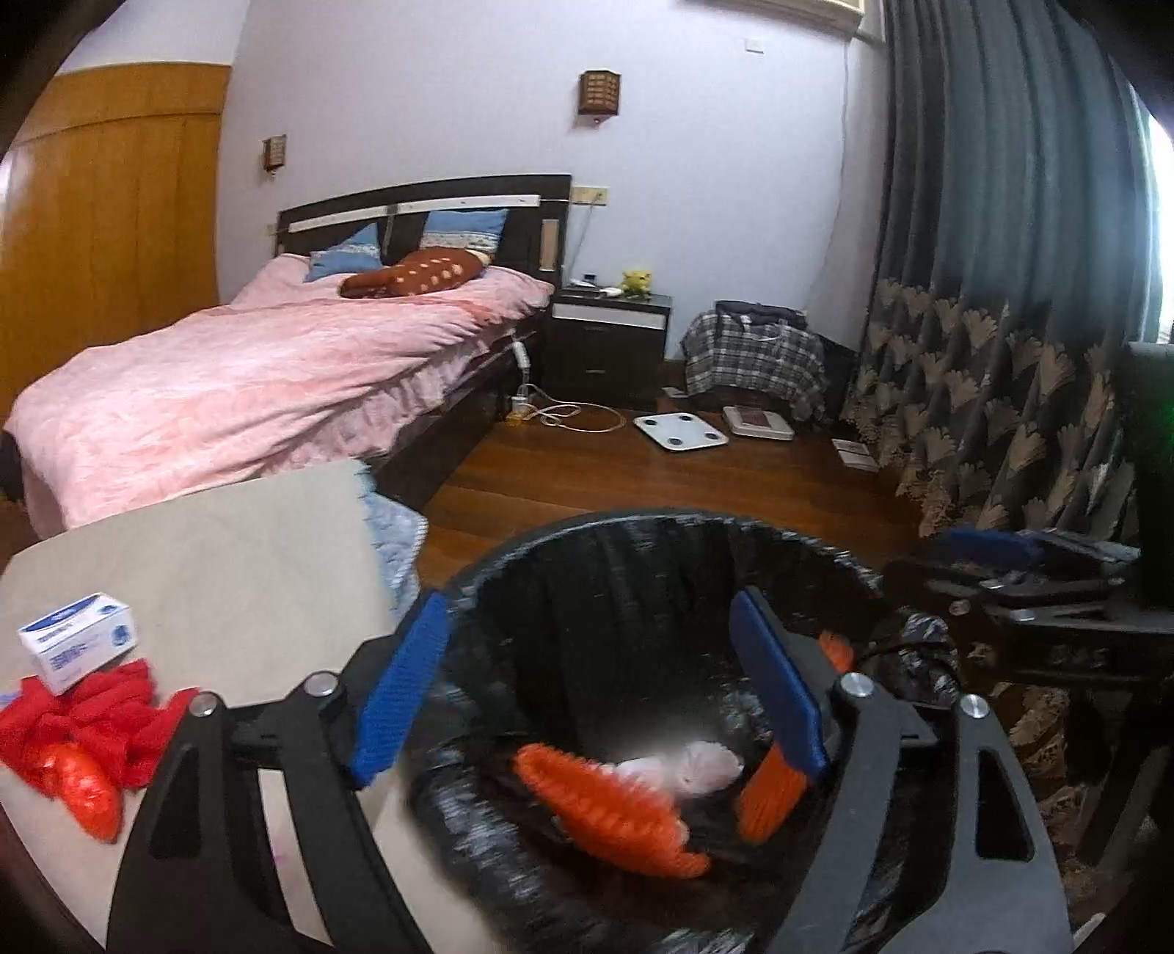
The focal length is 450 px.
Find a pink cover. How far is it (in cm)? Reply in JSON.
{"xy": [213, 398], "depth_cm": 55.6}
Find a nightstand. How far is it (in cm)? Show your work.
Pixel: (605, 346)
Endpoints: (548, 339), (663, 354)
Size in the image = √((663 − 548)² + (354 − 339)²) = 116 px
Physical size ≈ 48.5 cm
Distance = focal length × physical size / size in the image = 450 × 48.5 / 116 = 188.1 cm
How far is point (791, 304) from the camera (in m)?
1.894
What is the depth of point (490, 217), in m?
1.821
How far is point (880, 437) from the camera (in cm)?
155.8
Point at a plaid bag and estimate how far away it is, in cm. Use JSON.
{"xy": [776, 359], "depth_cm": 178.7}
